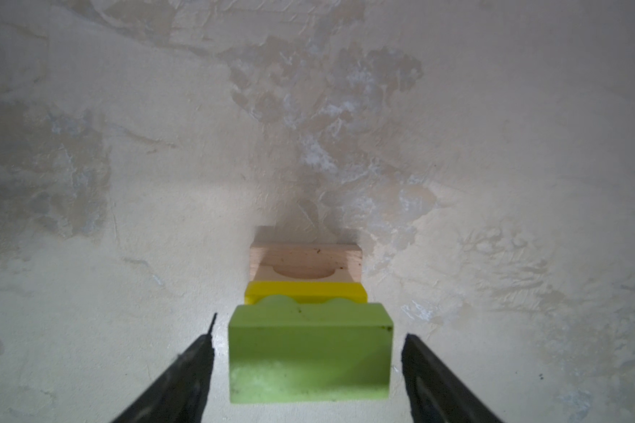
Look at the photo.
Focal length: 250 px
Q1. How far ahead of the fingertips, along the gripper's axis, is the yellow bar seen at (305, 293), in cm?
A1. Approx. 3.0 cm.

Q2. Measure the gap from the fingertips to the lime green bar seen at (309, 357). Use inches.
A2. That's about 0.2 in.

